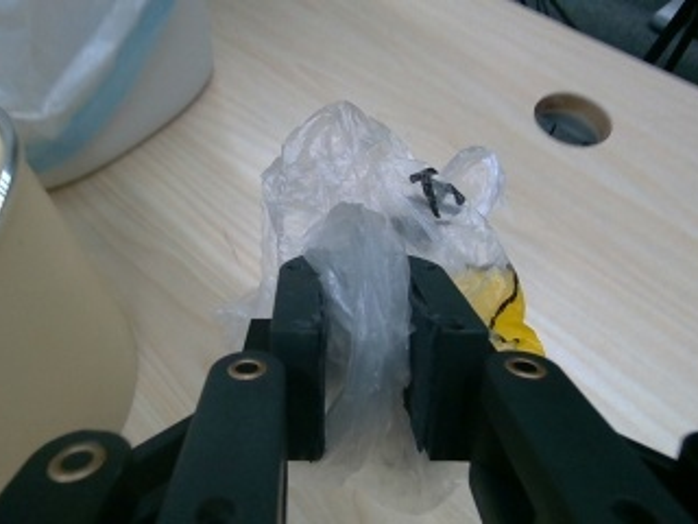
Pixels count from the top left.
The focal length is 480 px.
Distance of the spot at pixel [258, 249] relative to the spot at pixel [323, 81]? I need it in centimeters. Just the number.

14.1

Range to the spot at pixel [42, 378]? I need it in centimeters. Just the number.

15.6

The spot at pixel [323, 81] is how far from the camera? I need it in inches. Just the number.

13.1

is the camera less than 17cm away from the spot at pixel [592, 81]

no

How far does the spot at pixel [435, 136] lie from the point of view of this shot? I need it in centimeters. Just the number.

31.1

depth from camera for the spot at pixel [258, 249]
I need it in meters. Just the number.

0.264

